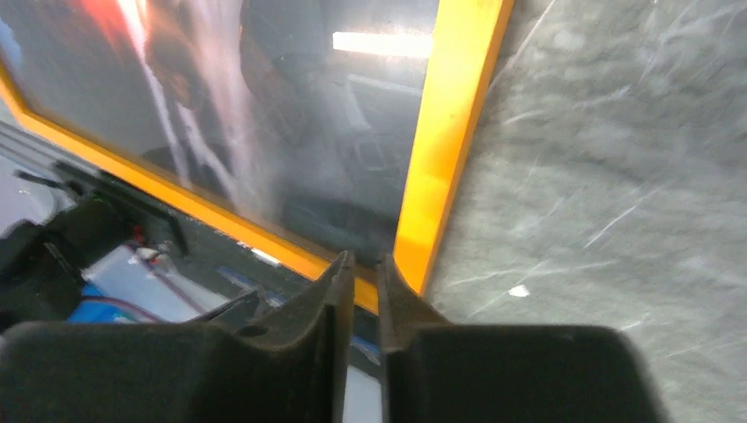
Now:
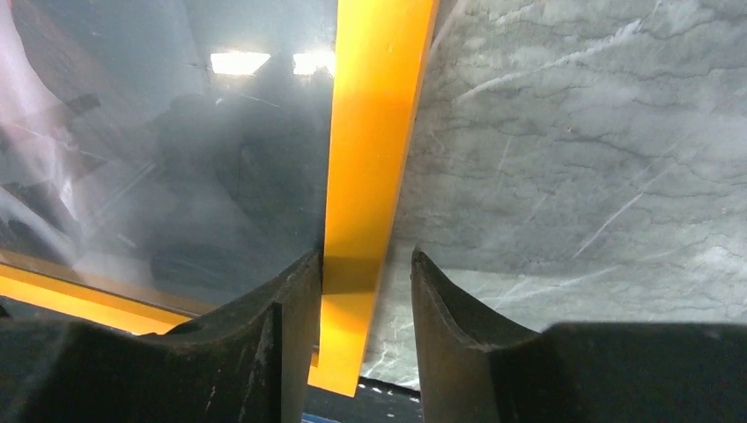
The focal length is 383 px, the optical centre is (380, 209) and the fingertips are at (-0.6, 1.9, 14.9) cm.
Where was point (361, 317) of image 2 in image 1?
[417, 275]
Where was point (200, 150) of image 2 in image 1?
[329, 134]
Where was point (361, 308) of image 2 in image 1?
[417, 270]
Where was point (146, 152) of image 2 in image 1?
[295, 128]
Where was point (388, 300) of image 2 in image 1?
[444, 259]
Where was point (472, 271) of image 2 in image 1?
[507, 247]
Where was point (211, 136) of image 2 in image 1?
[337, 125]
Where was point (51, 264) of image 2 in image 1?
[219, 197]
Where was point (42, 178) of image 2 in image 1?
[230, 141]
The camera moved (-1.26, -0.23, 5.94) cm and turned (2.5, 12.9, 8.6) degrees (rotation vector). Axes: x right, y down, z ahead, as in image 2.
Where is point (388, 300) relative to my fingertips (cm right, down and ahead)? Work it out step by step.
In image 1: (444, 259)
Lens distortion: small
Without the rotation = (444, 259) rotated by (-2.5, -12.9, -8.6) degrees = (366, 272)
Parallax in y = 272 - 300 = -28 px
Pixels from centre = 272 - 209 = 63 px
Depth = (focal length · move down - pixels from centre · move ahead) / parallax = (383 · (-0.23) - 63 · 5.94) / (-28) = (-88.09 - 374.22) / (-28) = -462.31 / (-28) = 16.5 cm
Right of the camera = (x - centre x) · depth / focal length = (388 - 380) · 16.5 / 383 = 0.3 cm
Down from the camera = (y - centre y) · depth / focal length = (300 - 209) · 16.5 / 383 = 3.9 cm
From the fingertips = (right, down, depth) - fingertips = (0.3, 3.9, 16.5) - (-0.6, 1.9, 14.9) = (0.9, 2.0, 1.6) cm
Would closing now pinch that exact spot? no
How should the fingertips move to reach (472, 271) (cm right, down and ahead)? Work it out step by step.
In image 1: (507, 247)
Lens distortion: small
Without the rotation = (507, 247) rotated by (-2.5, -12.9, -8.6) degrees = (422, 249)
Parallax in x = 422 - 472 = -50 px
Pixels from centre = 422 - 380 = 42 px
Depth = (focal length · move right - pixels from centre · move ahead) / parallax = (383 · (-1.26) - 42 · 5.94) / (-50) = (-482.58 - 249.48) / (-50) = -732.06 / (-50) = 14.6 cm
Right of the camera = (x - centre x) · depth / focal length = (472 - 380) · 14.6 / 383 = 3.5 cm
Down from the camera = (y - centre y) · depth / focal length = (271 - 209) · 14.6 / 383 = 2.4 cm
From the fingertips = (right, down, depth) - fingertips = (3.5, 2.4, 14.6) - (-0.6, 1.9, 14.9) = (4.1, 0.5, -0.3) cm
Would closing now pinch that exact spot? maybe
